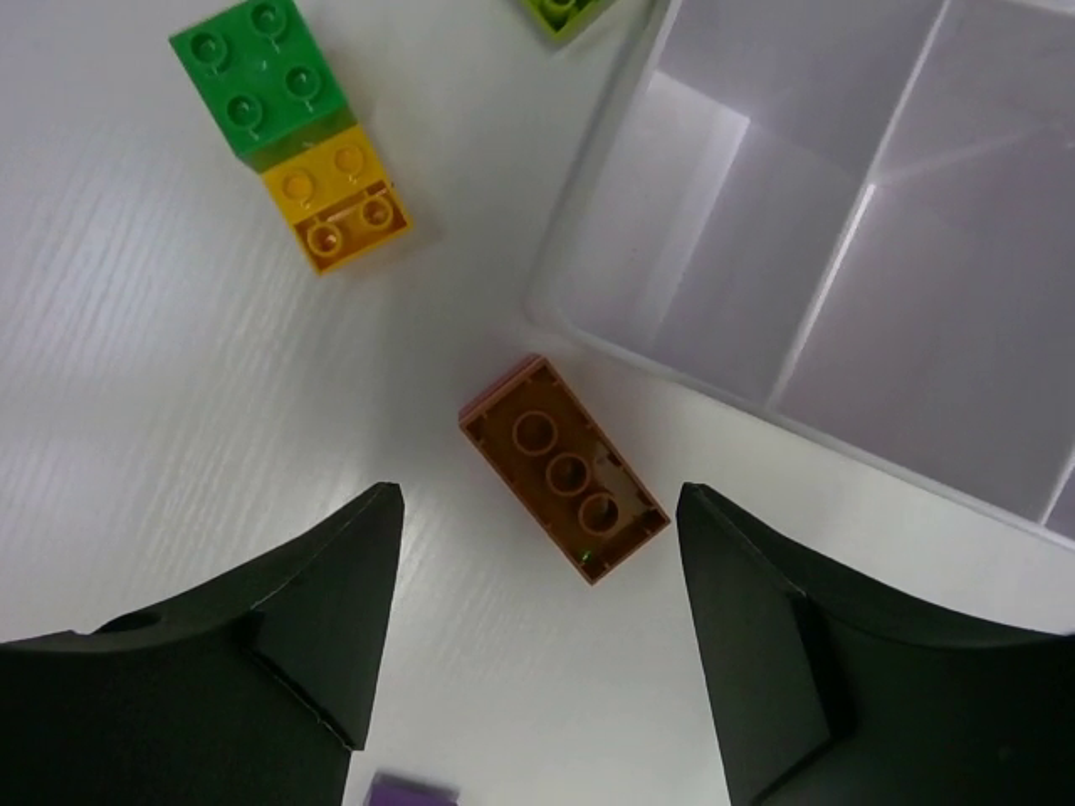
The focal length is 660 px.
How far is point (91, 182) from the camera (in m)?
0.19
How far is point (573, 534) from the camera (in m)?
0.20
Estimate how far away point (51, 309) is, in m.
0.20
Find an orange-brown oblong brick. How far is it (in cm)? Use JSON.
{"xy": [563, 472], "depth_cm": 19.8}
